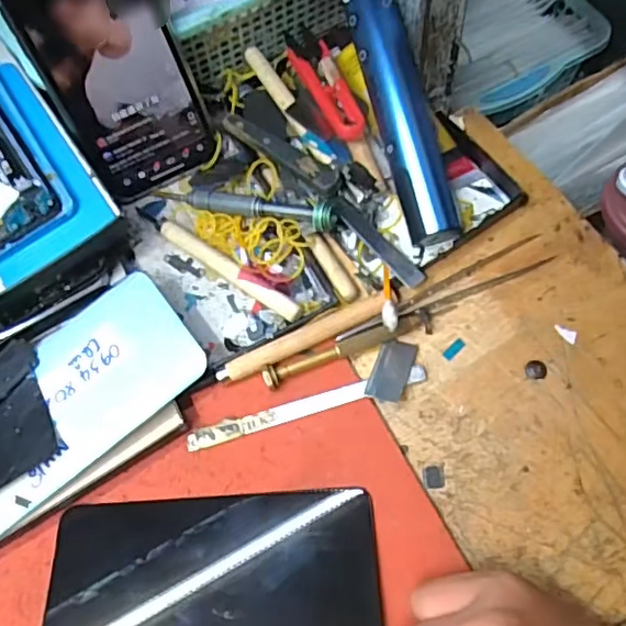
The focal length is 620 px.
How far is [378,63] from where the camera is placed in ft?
1.142

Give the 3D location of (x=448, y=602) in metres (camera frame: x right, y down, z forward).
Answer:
(0.058, 0.123, 0.264)

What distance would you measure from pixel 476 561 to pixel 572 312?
0.142 meters

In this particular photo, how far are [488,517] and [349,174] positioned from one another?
20.5 centimetres

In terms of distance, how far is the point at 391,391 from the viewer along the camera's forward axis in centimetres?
32.4

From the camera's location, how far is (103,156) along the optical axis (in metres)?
0.367

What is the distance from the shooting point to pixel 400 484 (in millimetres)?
307

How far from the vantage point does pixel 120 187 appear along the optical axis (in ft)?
1.257

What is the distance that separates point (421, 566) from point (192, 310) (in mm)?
185

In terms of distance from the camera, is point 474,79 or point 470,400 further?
point 474,79

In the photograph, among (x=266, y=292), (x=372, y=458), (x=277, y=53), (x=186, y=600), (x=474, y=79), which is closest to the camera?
(x=372, y=458)

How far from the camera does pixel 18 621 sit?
299 mm

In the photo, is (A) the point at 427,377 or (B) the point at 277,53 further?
(B) the point at 277,53

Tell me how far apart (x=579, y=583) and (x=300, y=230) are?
0.230m

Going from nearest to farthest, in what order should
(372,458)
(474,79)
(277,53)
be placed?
(372,458)
(277,53)
(474,79)

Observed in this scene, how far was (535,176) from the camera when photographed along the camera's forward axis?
1.235 ft

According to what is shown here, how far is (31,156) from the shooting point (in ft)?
1.181

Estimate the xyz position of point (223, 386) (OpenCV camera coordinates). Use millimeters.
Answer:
(-49, 40, 341)

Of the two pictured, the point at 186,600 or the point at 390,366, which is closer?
the point at 390,366

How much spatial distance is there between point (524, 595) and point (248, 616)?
18.69 inches

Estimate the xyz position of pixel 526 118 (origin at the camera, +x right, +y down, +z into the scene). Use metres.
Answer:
(0.168, -0.153, 0.487)

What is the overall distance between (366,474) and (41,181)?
0.243m

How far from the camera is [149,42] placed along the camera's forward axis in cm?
34.0
